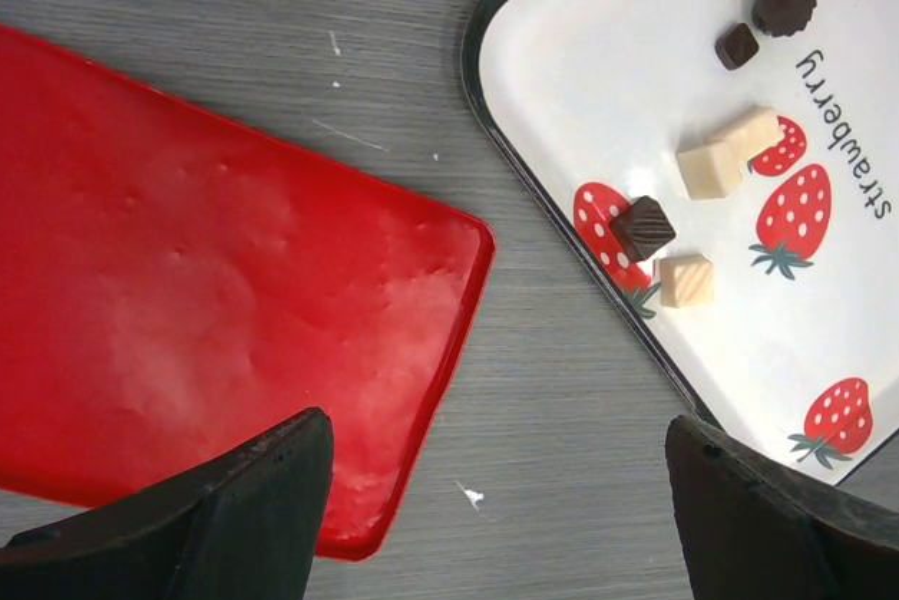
Question: Is the claim 'the red lid is not on the left side of the photo' correct?
[1] no [2] yes
Answer: 1

Question: With col = int(2 * x / width), which index would the red lid get, column 0 or column 1?
[1] column 0 [2] column 1
Answer: 1

Question: To remove the part of the strawberry tray at <893, 240> from the shot by discarding one half, right or left, which half goes?
[1] right [2] left
Answer: 1

